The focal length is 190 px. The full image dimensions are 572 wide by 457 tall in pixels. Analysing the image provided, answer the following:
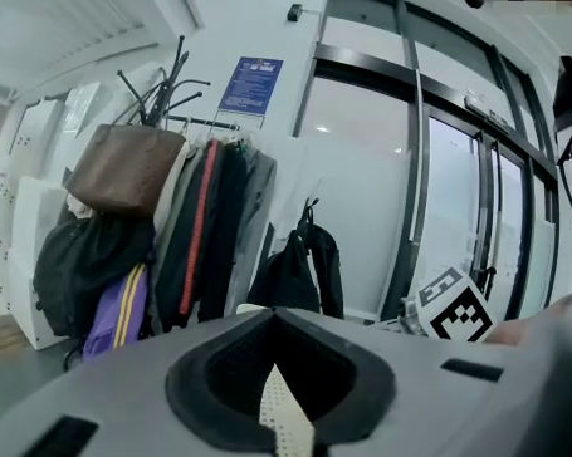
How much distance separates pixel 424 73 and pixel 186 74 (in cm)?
201.3

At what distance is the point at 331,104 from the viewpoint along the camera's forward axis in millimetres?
1320

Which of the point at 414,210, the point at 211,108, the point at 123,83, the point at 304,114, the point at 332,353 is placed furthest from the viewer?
the point at 304,114

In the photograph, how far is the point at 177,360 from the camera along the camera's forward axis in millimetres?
55

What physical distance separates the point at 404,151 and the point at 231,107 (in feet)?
4.195

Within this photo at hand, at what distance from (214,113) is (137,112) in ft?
1.763

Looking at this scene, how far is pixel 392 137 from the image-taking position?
1297mm

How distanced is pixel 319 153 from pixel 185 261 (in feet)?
3.711

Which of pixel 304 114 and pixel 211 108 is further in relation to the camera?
pixel 304 114

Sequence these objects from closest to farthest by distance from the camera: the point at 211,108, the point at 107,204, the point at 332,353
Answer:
the point at 332,353
the point at 107,204
the point at 211,108

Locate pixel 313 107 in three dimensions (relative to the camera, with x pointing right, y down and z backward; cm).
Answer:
(23.0, -94.4, -131.9)

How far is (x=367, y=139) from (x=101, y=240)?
1.616 metres

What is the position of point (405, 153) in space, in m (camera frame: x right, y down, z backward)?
(0.929, -0.563, -1.286)

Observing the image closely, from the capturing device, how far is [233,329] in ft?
0.274

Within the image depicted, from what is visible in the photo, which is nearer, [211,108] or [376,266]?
[211,108]

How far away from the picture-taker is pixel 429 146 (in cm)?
124.2

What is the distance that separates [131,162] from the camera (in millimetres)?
412

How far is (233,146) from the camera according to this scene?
0.731 metres

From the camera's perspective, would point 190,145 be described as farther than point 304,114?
No

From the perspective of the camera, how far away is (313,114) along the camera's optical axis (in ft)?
4.312

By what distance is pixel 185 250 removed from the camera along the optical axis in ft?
1.875

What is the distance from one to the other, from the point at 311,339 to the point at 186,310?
0.661m

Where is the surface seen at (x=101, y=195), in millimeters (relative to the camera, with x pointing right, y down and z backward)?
(-498, -85, -375)
